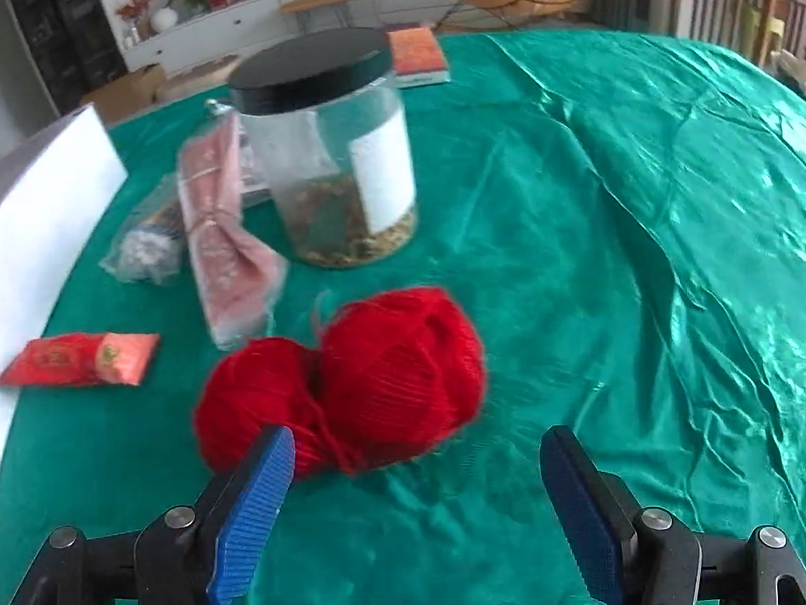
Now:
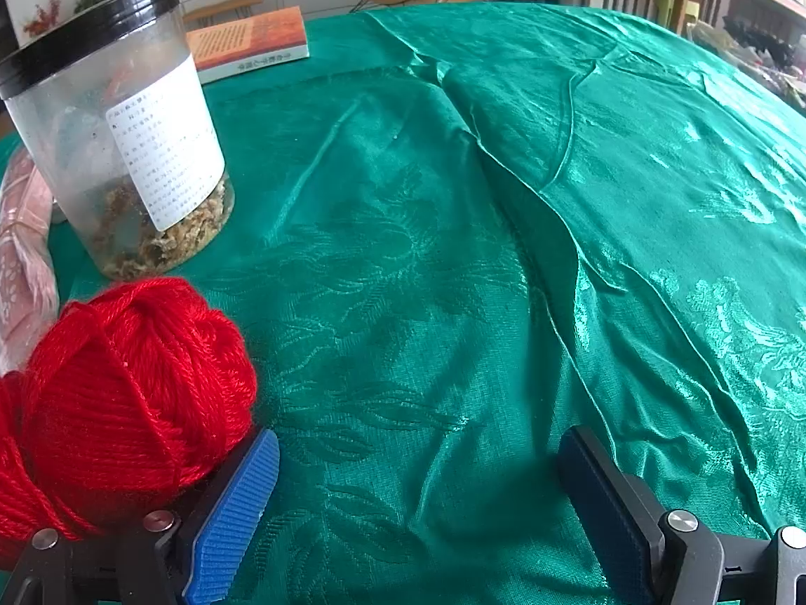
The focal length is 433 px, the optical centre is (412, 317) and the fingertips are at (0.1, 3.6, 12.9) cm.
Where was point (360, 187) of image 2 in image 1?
[521, 213]
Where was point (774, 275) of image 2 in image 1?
out of view
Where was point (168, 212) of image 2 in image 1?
[380, 220]
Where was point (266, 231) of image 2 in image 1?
[452, 241]
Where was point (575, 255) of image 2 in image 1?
[673, 280]
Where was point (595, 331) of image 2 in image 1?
[683, 334]
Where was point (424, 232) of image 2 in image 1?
[569, 253]
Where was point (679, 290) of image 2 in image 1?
[742, 311]
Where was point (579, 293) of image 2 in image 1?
[674, 308]
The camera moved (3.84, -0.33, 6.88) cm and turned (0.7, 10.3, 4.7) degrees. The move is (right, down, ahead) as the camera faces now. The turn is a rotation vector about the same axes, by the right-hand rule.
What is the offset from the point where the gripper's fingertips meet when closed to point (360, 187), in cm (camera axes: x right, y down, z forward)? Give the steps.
In image 1: (521, 213)
Lens distortion: too large to triangulate
Depth by eye ≈ 19.5 cm
Right of the camera ≈ -2.4 cm
Down from the camera ≈ -6.0 cm
Offset = (right, down, depth) − fingertips = (-2.4, -6.0, 19.5) − (0.1, 3.6, 12.9) = (-2.5, -9.6, 6.6) cm
Would closing now pinch that exact spot? no
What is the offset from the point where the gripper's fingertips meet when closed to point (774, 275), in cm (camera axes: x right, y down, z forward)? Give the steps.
In image 1: out of view, so can't triangulate
Depth by eye ≈ 15.6 cm
Right of the camera ≈ 17.7 cm
Down from the camera ≈ -2.0 cm
Offset = (right, down, depth) − fingertips = (17.7, -2.0, 15.6) − (0.1, 3.6, 12.9) = (17.6, -5.6, 2.7) cm
Would closing now pinch that exact spot? no
